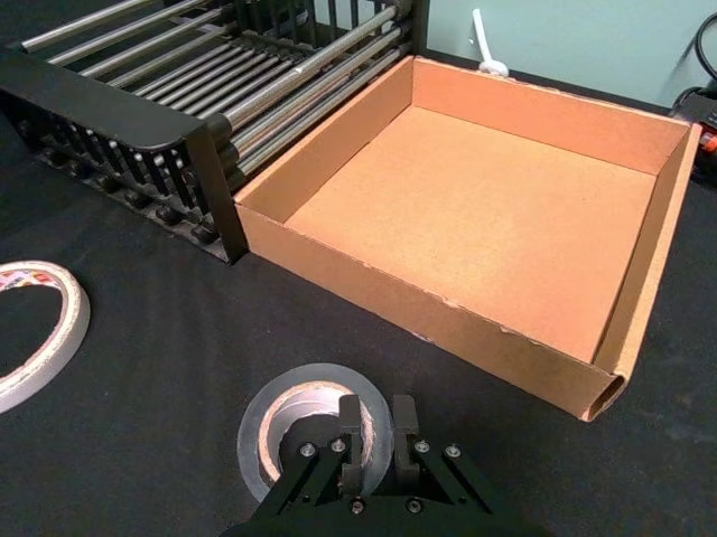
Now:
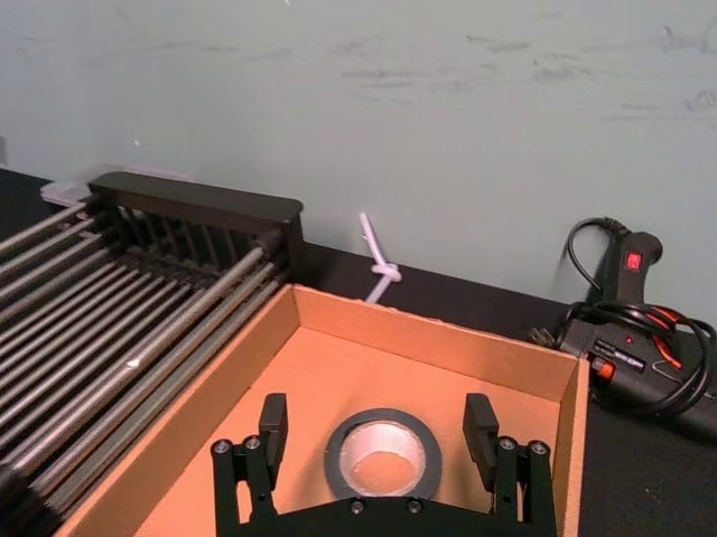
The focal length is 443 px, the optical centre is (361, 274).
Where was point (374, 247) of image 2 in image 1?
[483, 44]
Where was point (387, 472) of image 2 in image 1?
[495, 206]
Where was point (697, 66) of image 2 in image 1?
out of view
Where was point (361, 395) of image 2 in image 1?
[470, 156]
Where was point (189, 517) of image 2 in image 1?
[328, 218]
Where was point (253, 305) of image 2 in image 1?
[381, 64]
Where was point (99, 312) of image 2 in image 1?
[225, 78]
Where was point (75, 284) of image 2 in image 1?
[199, 57]
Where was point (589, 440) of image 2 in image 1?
[681, 203]
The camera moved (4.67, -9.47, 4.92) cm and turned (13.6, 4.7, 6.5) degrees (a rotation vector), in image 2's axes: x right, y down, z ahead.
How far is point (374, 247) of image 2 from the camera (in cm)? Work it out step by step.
In image 1: (483, 44)
Lens distortion: small
Corrected for the turn = (483, 44) rotated by (-13.6, -4.7, -6.5) degrees = (417, 158)
Parallax in y = 158 - 247 = -89 px
Pixels from centre = 158 - 274 = -116 px
Depth = (focal length × move down - pixels from centre × move ahead) / parallax = (443 × (-9.47) - (-116) × 4.92) / (-89) = (-4195.21 - (-570.72)) / (-89) = -3624.49 / (-89) = 40.7 cm
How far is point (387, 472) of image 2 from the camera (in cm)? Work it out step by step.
In image 1: (495, 206)
Lens distortion: small
Corrected for the turn = (495, 206) rotated by (-13.6, -4.7, -6.5) degrees = (452, 300)
Parallax in y = 300 - 472 = -172 px
Pixels from centre = 300 - 274 = 26 px
Depth = (focal length × move down - pixels from centre × move ahead) / parallax = (443 × (-9.47) - 26 × 4.92) / (-172) = (-4195.21 - 127.92) / (-172) = -4323.13 / (-172) = 25.1 cm
